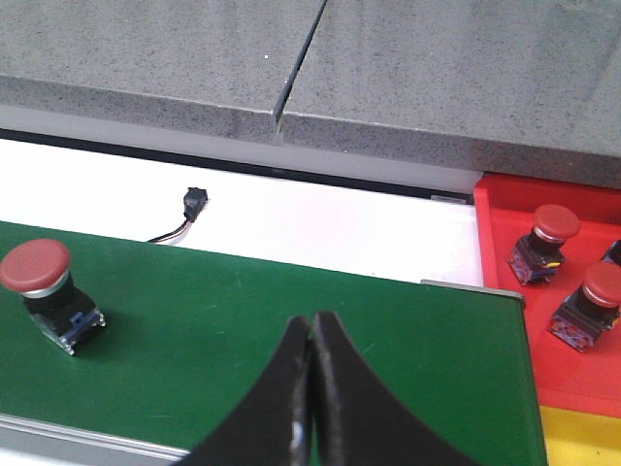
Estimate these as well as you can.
Query: Of the surface at 15,302 and the surface at 309,18, which sits deeper in the scene?
Result: surface at 309,18
Query: Need depth of the surface at 373,361 from the camera. [centimetres] Leave out the unit.
Result: 32.3
Query: From the camera, how far is the surface at 474,363? [centimetres] Leave out the unit.
Result: 32.5
